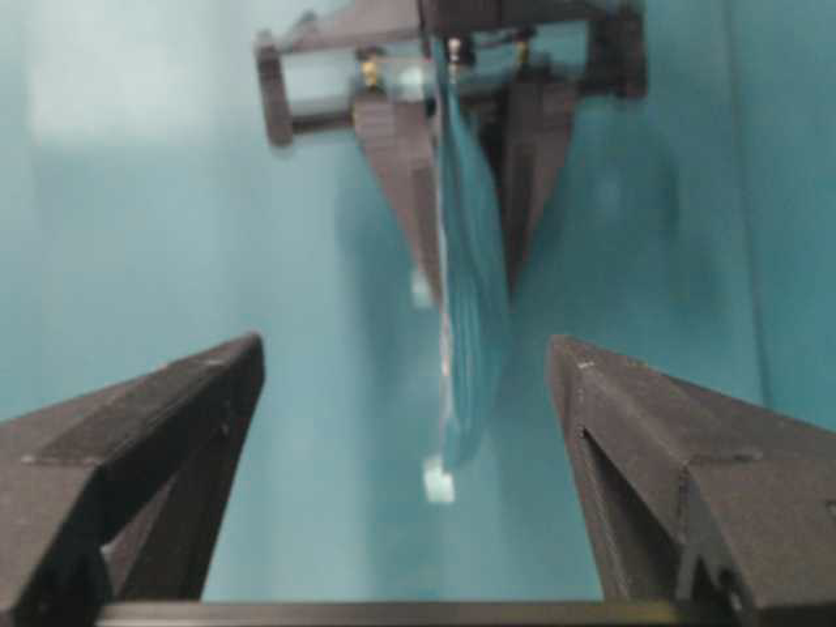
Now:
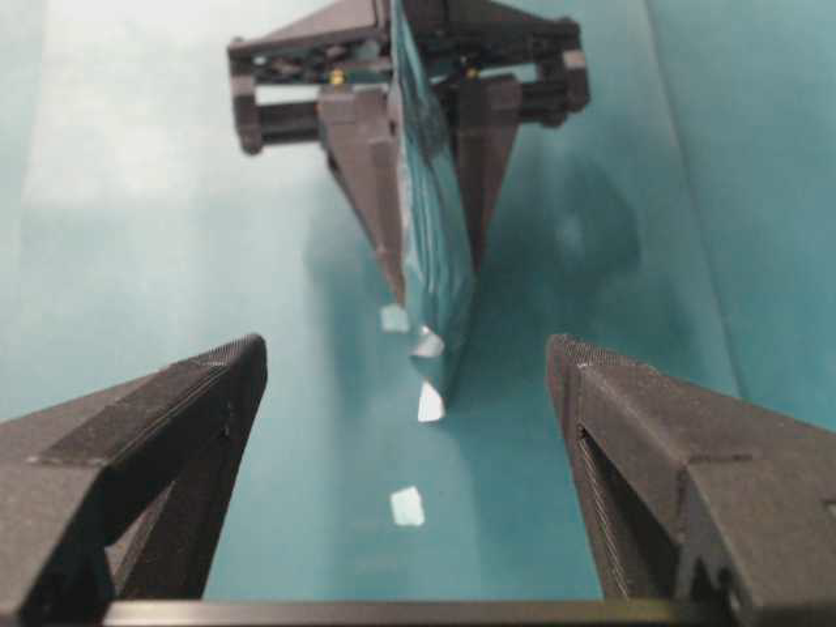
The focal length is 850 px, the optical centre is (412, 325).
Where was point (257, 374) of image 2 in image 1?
on the gripper
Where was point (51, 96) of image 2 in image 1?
[49, 19]
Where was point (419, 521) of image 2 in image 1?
[450, 500]
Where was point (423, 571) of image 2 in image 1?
[451, 544]
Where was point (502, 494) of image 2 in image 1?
[527, 475]
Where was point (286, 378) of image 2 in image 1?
[319, 354]
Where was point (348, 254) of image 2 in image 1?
[379, 221]
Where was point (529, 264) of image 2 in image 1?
[566, 239]
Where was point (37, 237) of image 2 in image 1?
[53, 191]
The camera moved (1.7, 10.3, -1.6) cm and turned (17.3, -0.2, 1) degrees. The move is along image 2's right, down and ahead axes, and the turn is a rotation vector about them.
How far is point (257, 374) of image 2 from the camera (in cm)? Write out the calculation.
Same point in image 1: it moves with the camera, so can't triangulate
Depth ≈ 15.2 cm
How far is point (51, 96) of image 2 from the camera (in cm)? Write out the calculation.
Same point in image 1: (49, 19)
Lens distortion: small
Without the rotation = (49, 19) rotated by (-17.3, 0.2, -1) degrees = (70, 294)
Disparity in y = 294 - 96 = 198 px
Pixels from centre = 294 - 325 = -31 px
Depth = (focal length * move down - pixels from centre * move ahead) / disparity = (850 * 10.3 - (-31) * (-1.6)) / 198 = (8755 - 49.6) / 198 = 8705.4 / 198 = 44.0 cm
